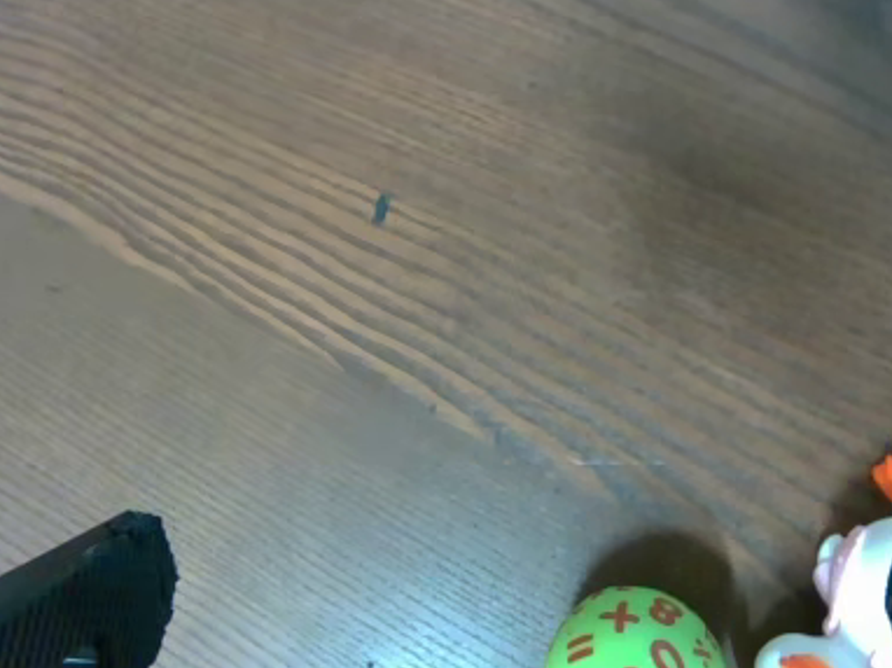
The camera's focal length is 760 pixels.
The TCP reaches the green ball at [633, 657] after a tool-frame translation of 39 mm to the right, 148 mm down and 101 mm forward.
